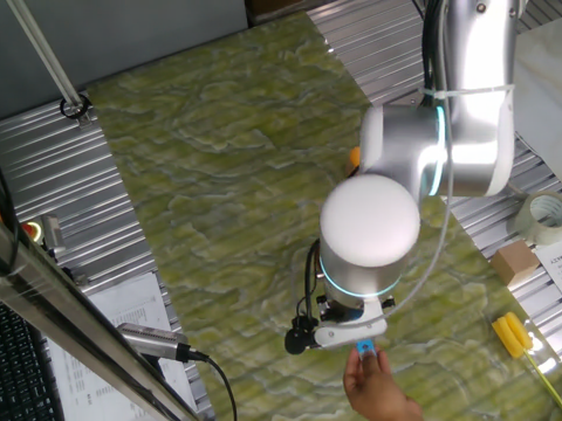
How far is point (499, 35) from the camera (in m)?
0.56
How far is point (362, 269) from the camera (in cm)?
51.6
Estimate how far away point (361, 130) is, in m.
0.58
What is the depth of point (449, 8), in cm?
56.1
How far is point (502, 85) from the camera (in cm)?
57.2
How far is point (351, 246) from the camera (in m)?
0.47
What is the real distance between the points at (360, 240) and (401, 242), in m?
0.04
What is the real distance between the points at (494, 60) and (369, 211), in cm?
22.5
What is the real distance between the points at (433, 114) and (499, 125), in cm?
7.0
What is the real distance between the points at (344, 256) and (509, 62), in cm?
27.8
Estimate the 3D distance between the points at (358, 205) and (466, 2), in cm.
24.8
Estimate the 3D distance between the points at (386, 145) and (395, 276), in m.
0.14
